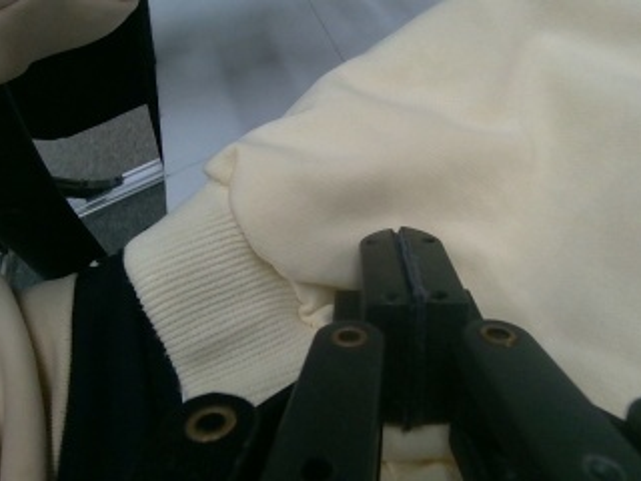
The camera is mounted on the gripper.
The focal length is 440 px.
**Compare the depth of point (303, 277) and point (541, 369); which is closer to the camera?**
point (541, 369)

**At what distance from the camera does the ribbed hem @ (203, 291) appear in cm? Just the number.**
12.2

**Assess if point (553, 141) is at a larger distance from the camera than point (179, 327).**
yes

